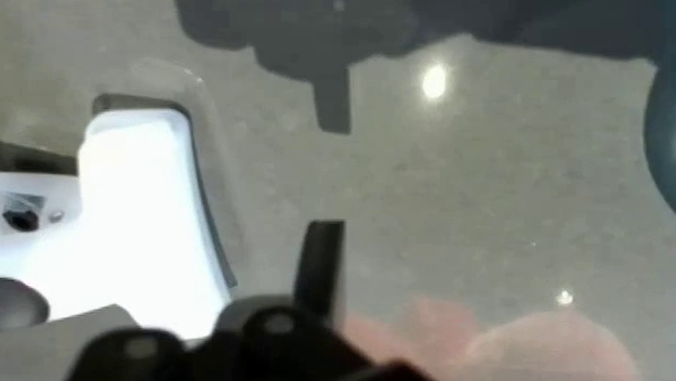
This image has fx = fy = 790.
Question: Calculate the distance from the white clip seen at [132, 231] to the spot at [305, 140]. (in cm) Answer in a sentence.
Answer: I get 5.1 cm.

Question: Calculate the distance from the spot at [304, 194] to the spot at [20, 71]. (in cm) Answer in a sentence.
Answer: I get 7.7 cm.

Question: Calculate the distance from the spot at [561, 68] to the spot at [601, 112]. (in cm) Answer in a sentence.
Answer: I get 1.6 cm.

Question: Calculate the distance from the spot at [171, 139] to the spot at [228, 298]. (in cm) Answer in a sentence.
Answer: I get 7.6 cm.

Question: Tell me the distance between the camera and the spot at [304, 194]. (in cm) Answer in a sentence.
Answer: Its depth is about 21.9 cm.

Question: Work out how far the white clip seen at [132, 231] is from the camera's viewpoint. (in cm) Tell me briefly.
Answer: Estimated at 21.1 cm.

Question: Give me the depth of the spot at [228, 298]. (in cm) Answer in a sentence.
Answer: It's 25.6 cm away.

